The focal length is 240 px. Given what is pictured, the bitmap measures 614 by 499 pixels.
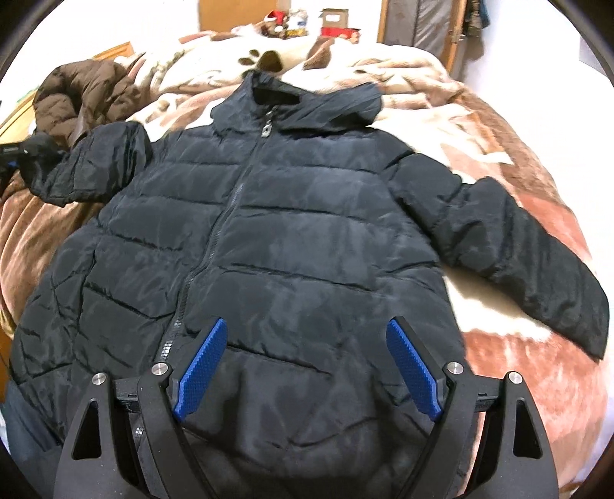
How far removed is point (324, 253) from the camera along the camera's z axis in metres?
0.204

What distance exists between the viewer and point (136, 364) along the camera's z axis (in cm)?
14.3

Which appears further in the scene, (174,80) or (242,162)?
(174,80)

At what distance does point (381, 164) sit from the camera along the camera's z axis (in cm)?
27.9

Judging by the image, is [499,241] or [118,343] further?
[499,241]

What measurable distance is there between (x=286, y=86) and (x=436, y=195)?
0.391 metres

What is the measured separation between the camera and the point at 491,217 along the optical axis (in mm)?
199

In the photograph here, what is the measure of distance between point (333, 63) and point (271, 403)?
2.513 ft

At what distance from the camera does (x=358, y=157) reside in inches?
11.25

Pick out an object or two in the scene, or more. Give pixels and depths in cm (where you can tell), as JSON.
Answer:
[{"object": "blanket-covered bed", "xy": [517, 161]}, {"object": "black puffer jacket", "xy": [276, 214], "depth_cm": 23.6}]

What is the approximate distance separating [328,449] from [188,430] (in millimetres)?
95

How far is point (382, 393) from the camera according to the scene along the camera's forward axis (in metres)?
0.133

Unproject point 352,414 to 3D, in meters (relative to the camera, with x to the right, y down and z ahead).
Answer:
(0.030, 0.101, 0.126)

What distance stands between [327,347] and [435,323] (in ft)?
0.280

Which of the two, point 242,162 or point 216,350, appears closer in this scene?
point 216,350

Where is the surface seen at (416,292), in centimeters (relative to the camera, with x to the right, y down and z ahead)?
(9.2, 2.8, 17.8)

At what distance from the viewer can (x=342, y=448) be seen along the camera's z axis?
11.1 centimetres

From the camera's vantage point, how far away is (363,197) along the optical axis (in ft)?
0.799
